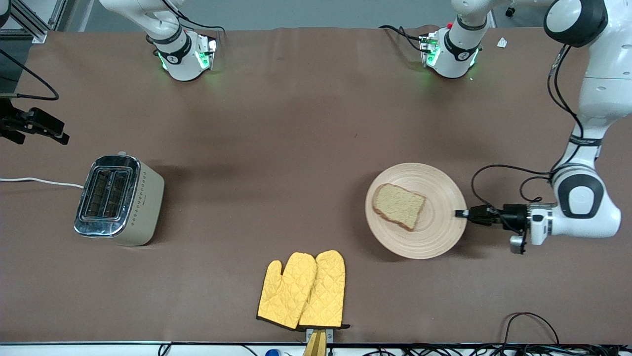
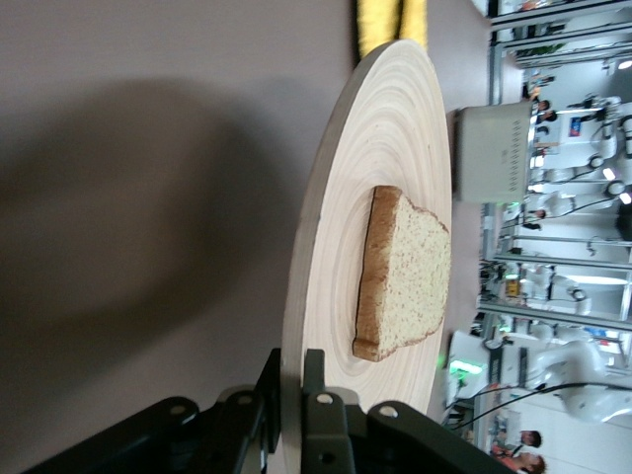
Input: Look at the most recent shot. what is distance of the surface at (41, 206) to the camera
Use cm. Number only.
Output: 16.6
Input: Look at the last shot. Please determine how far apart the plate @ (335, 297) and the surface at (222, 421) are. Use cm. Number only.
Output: 13.0
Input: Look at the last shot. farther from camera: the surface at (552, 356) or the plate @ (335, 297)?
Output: surface at (552, 356)
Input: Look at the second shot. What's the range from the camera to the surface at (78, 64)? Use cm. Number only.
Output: 17.5
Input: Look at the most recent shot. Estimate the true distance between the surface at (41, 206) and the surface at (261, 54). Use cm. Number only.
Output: 19.4
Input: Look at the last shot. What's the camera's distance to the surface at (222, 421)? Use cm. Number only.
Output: 10.4
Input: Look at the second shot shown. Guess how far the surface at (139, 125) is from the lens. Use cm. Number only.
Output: 20.4
